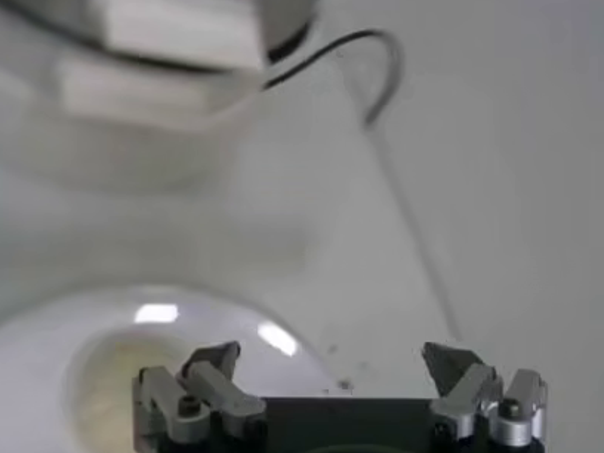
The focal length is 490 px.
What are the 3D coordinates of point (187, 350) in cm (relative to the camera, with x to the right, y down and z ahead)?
(-8.1, 8.7, 34.1)

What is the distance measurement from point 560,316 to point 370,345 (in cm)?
18.3

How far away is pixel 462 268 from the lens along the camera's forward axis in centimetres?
48.1

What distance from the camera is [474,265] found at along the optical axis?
0.489 meters

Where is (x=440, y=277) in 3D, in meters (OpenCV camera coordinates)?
(0.134, 0.049, 0.465)

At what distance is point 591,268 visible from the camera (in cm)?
43.6

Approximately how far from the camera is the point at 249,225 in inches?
15.95

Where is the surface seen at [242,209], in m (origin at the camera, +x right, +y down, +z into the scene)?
(-0.050, -0.014, 0.410)

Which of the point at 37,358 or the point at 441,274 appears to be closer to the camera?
the point at 37,358

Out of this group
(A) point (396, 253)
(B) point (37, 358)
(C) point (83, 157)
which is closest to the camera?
(B) point (37, 358)

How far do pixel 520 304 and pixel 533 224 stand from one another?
79 mm

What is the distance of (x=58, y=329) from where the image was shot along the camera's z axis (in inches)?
12.17

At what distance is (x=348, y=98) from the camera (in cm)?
51.7

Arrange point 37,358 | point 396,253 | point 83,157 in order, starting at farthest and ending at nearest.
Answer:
point 396,253
point 83,157
point 37,358

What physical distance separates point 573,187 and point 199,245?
1.158ft

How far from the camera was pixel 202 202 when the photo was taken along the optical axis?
15.65 inches

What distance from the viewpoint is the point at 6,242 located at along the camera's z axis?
1.076 feet

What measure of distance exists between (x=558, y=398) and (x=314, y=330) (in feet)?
0.742

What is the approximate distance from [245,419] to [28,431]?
0.697 ft

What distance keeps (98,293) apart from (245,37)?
0.624 ft

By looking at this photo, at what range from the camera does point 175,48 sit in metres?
0.280

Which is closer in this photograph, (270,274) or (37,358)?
(37,358)
